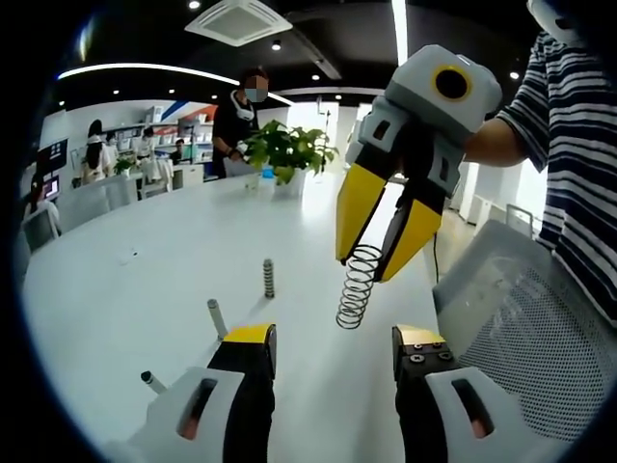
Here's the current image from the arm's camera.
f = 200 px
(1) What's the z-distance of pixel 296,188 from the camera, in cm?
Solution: Approximately 80.6 centimeters.
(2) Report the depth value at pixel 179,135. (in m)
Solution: Approximately 2.711 meters.
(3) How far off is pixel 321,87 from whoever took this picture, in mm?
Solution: Approximately 3393 millimeters.
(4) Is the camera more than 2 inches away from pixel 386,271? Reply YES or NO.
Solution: YES.
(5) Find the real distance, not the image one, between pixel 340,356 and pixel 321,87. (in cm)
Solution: Approximately 456.9 centimeters.
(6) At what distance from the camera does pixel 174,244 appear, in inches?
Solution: Approximately 15.0 inches.
